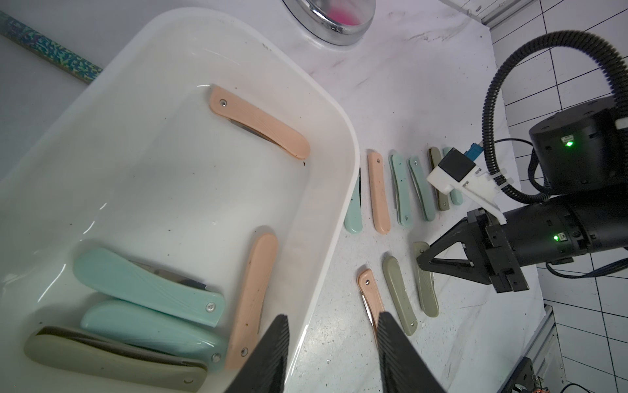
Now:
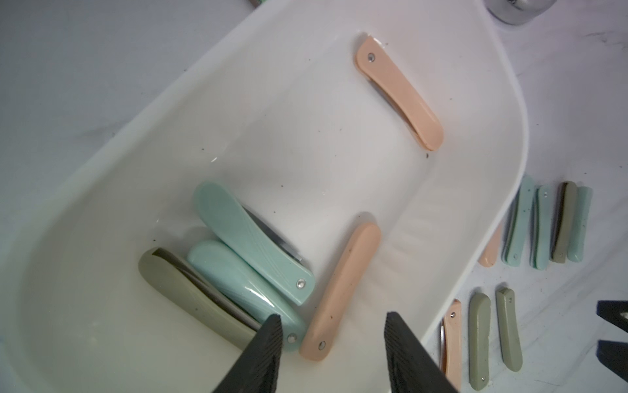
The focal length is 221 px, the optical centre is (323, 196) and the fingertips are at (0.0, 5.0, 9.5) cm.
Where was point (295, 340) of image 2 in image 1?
[219, 358]
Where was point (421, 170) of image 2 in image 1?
[302, 176]
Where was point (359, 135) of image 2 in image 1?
[235, 165]
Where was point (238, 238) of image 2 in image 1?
[132, 290]
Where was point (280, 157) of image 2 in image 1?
[160, 206]
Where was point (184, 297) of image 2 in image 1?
[85, 362]
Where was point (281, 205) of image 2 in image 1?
[174, 246]
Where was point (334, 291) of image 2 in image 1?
[243, 302]
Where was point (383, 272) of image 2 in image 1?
[288, 270]
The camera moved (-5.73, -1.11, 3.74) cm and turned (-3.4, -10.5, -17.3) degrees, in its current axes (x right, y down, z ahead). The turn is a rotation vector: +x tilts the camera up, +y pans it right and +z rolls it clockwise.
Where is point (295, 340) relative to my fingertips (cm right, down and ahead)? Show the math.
Match in image 1: (219, 358)
Lens distortion: small
Corrected for the turn = (219, 358) rotated by (3.4, 10.5, 17.3) degrees = (231, 299)
Parallax in x = 231 - 295 = -64 px
Pixels from centre = 231 - 323 = -92 px
Depth = (focal length · move right - pixels from centre · move ahead) / parallax = (221 · (-5.73) - (-92) · 3.74) / (-64) = (-1266.33 - (-344.08)) / (-64) = -922.25 / (-64) = 14.4 cm
Right of the camera ≈ -1.9 cm
Down from the camera ≈ 8.7 cm
From the fingertips = (right, down, depth) - fingertips = (-1.9, 8.7, 14.4) - (0.0, 5.0, 9.5) = (-1.9, 3.7, 4.9) cm
Would the fingertips close on that exact spot? no
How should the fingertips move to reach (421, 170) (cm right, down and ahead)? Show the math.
Match in image 1: (302, 176)
Lens distortion: small
Corrected for the turn = (302, 176) rotated by (3.4, 10.5, 17.3) degrees = (351, 164)
Parallax in x = 351 - 421 = -70 px
Pixels from centre = 351 - 323 = 28 px
Depth = (focal length · move right - pixels from centre · move ahead) / parallax = (221 · (-5.73) - 28 · 3.74) / (-70) = (-1266.33 - 104.72) / (-70) = -1371.05 / (-70) = 19.6 cm
Right of the camera = (x - centre x) · depth / focal length = (421 - 323) · 19.6 / 221 = 8.7 cm
Down from the camera = (y - centre y) · depth / focal length = (170 - 196) · 19.6 / 221 = -2.3 cm
From the fingertips = (right, down, depth) - fingertips = (8.7, -2.3, 19.6) - (0.0, 5.0, 9.5) = (8.7, -7.3, 10.1) cm
Would the fingertips close on that exact spot? no
